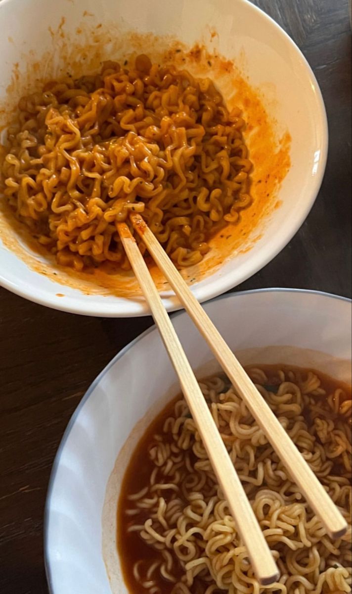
Question: distance from camera to the white ceramic bowl at (147,398)?
Answer: About 427 mm from the camera.

Question: Which one's nearer, point (151,384) or the wooden chopstick at (205,421)?
Answer: The nearer one is the wooden chopstick at (205,421).

Question: What's the distance to point (8,503) from the camera position?
Answer: Point (8,503) sits about 408 mm away.

Question: Compute the depth of point (23,203) in camera coordinates.
Answer: It's 410 mm away.

Question: How far is point (275,499) from where the picture was taken?
Answer: Approximately 440 mm.

